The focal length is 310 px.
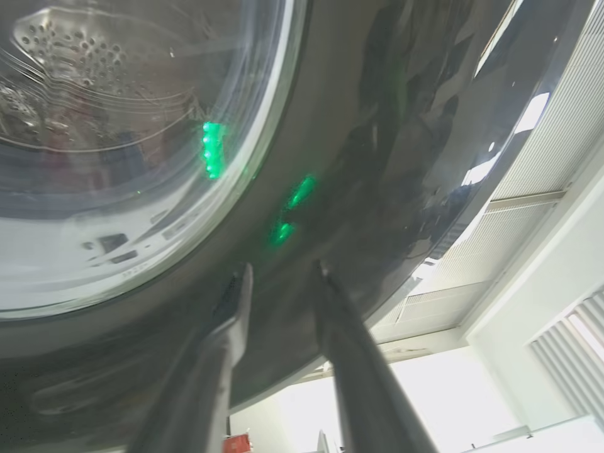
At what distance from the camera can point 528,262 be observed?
2.135 metres

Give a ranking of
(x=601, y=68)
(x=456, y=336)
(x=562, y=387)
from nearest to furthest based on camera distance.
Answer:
(x=601, y=68) < (x=562, y=387) < (x=456, y=336)

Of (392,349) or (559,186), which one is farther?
(392,349)

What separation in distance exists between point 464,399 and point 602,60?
2.271 metres

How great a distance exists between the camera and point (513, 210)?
1873 millimetres

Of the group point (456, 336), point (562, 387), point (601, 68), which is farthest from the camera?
point (456, 336)

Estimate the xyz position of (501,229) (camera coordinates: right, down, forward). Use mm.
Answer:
(1256, 22, 1972)

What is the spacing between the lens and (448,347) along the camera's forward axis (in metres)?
2.664

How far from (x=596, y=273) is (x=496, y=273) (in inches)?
23.75

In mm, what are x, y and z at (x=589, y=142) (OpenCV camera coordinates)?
(1542, -452, 1688)

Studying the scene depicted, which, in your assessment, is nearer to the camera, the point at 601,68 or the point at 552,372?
the point at 601,68

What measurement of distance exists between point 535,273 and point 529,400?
0.951 metres

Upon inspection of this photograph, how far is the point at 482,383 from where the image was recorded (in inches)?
94.75

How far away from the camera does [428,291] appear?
2267mm

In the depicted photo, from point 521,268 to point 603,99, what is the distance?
3.733 feet

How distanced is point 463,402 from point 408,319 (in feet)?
2.345

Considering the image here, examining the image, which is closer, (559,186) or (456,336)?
(559,186)

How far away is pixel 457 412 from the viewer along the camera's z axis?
2242 millimetres

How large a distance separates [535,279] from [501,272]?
0.227m

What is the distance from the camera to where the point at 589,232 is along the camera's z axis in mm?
1799

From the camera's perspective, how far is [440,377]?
245.8cm

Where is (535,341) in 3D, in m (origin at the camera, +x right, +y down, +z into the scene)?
(1.651, 0.819, 2.166)

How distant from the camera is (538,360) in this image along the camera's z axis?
7.011ft
